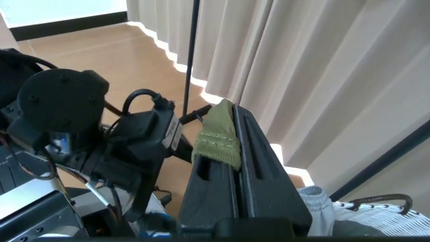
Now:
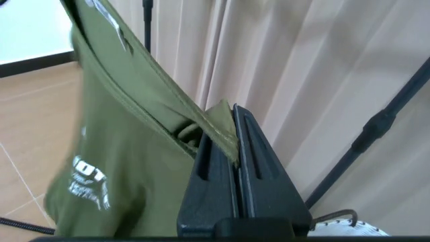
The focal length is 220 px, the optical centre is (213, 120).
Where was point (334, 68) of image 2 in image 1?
[412, 35]
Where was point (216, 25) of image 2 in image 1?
out of view
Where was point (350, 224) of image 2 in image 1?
[400, 212]
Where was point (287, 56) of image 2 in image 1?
[352, 20]
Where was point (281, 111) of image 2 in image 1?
[333, 84]
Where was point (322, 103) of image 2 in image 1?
[386, 78]
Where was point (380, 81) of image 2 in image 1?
out of view
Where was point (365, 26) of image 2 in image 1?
out of view
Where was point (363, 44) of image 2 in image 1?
out of view
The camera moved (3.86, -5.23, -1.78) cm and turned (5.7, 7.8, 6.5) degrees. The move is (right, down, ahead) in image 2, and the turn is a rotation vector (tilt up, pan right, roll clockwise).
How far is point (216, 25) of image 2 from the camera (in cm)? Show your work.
In image 1: out of view, so can't triangulate
Estimated depth ≈ 78.7 cm
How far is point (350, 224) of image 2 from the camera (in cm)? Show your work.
In image 1: (400, 212)
Lens distortion: small
With the camera's turn undone = (400, 212) rotated by (-5.7, -7.8, -6.5) degrees = (369, 209)
Parallax in x = 369 - 350 = 19 px
Pixels from centre = 369 - 213 = 156 px
Depth = (focal length * move right - pixels from centre * move ahead) / parallax = (220 * 3.86 - 156 * (-1.78)) / 19 = (849.2 - (-277.68)) / 19 = 1126.88 / 19 = 59.3 cm
